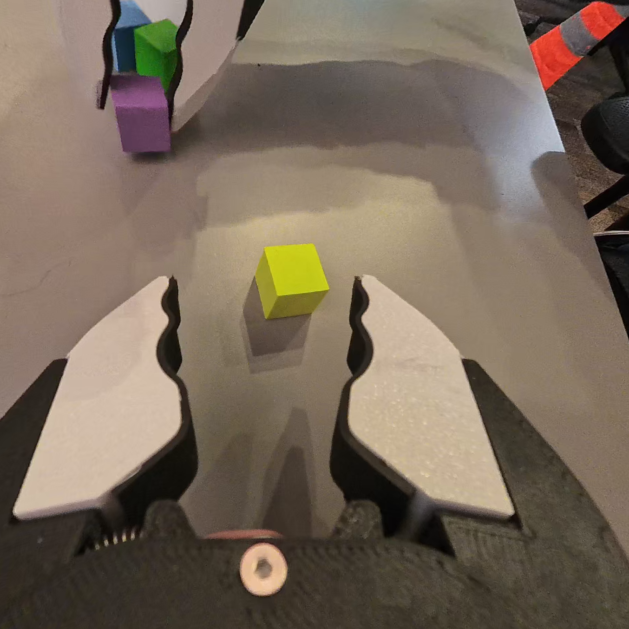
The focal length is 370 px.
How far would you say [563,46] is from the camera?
1.245 m

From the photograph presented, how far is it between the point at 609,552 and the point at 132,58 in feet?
0.959

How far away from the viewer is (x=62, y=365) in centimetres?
8.0

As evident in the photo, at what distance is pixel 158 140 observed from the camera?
0.185m

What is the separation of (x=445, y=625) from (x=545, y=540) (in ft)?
0.078

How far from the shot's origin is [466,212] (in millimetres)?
264

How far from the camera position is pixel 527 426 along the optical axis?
0.262 feet

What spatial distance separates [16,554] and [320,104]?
287mm

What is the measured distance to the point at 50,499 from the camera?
0.182 feet

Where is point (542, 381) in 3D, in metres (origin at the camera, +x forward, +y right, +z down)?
(0.223, 0.120, 0.035)

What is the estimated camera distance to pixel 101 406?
0.071m

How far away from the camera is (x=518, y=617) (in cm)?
4.9

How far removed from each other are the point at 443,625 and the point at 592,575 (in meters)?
0.026

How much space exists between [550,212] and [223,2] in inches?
10.07

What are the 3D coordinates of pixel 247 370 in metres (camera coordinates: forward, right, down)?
(0.167, -0.032, 0.025)

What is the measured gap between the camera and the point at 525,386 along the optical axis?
0.217 metres

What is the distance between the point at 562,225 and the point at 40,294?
32.9 cm

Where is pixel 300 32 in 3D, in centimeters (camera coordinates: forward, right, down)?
(29.6, -1.5, -22.6)
